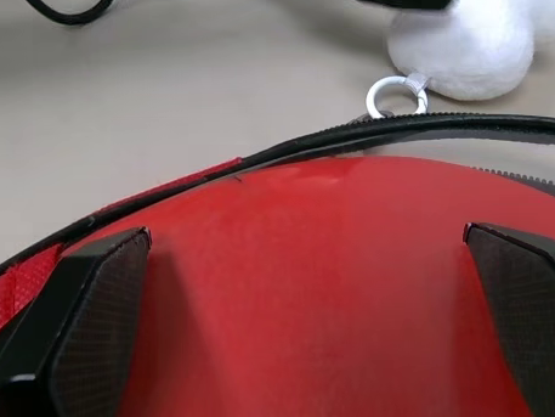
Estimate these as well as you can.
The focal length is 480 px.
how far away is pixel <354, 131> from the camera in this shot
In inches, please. ~5.1 in
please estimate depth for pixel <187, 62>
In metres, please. ~0.195 m
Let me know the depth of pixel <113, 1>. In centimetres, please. ~23.1 cm
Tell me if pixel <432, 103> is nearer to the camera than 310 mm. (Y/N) Y
